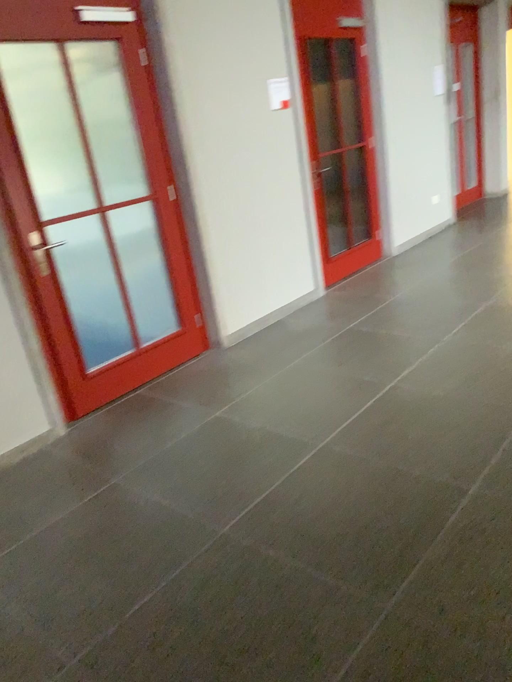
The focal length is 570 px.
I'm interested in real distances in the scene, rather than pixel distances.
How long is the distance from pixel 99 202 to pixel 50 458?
56.5 inches

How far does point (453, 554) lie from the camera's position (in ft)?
6.14

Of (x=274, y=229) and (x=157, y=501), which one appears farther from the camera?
(x=274, y=229)

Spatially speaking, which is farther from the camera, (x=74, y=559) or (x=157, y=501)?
(x=157, y=501)

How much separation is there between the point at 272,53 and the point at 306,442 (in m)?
2.95

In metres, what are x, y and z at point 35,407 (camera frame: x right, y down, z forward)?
(-1.16, 0.39, 2.99)

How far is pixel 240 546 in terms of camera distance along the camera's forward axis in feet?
6.80

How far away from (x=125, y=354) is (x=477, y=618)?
245 cm

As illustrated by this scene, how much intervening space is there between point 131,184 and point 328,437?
2.12 metres

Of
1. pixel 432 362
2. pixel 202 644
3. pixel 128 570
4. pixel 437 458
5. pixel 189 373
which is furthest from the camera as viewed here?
pixel 189 373

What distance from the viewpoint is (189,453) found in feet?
9.02

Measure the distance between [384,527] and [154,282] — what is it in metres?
2.23

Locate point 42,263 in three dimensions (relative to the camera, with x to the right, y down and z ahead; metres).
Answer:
(-1.12, -0.37, 2.98)

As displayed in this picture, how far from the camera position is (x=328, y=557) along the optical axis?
1.95 meters

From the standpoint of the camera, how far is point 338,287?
16.1 feet

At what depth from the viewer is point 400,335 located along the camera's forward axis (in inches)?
146

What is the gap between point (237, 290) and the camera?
4133 mm

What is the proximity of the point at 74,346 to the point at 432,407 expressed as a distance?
195 cm

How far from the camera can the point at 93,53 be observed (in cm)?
308

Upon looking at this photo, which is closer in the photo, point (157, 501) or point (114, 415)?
point (157, 501)

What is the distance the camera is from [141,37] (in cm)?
322

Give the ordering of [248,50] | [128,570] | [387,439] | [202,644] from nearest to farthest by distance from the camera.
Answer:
1. [202,644]
2. [128,570]
3. [387,439]
4. [248,50]

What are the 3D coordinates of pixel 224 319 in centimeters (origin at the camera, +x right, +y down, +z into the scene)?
(-22, -10, 403)
